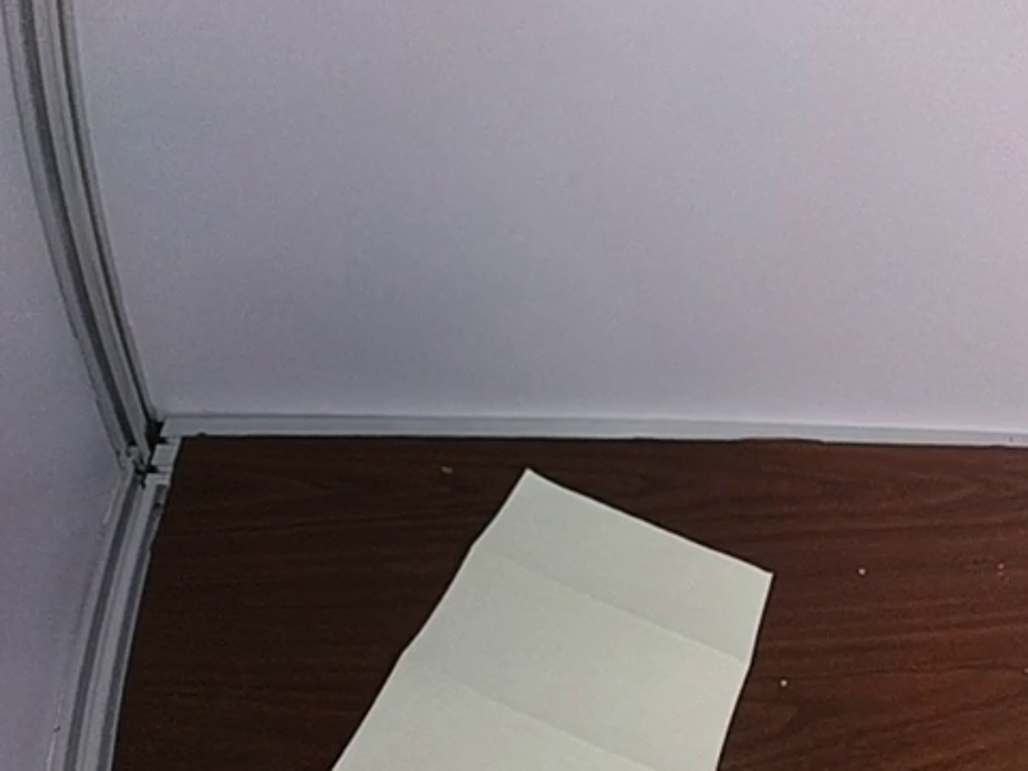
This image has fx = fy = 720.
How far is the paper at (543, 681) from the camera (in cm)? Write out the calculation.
True size ~ 18.6 cm
Endpoints: (423, 631), (719, 756)
Size in the image = sqrt((719 - 423)**2 + (756 - 631)**2) = 321 px
Distance = focal length * true size / size in the image = 720 * 18.6 / 321 = 41.7 cm
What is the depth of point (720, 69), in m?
0.39
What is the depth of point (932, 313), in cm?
55.8
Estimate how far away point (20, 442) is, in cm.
32.1
